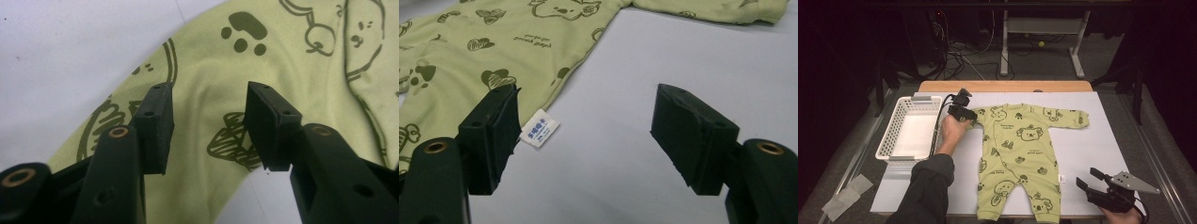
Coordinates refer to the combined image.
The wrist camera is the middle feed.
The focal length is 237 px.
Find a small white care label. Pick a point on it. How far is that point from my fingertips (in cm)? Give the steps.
Where the fingertips would meet: at (585, 107), depth ≈ 11.2 cm
Small white care label: at (538, 127), depth ≈ 16.9 cm
Forward = object depth − fingertip depth = 16.9 − 11.2 = 5.7 cm
Right of the fingertips ≈ -2.9 cm
Down from the fingertips ≈ 1.8 cm
Total distance = √(forward² + right² + down²) = √(5.7² + (-2.9)² + 1.8²) = 6.6 cm
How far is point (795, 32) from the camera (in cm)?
21.9
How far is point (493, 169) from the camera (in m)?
0.073
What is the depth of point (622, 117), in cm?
17.0
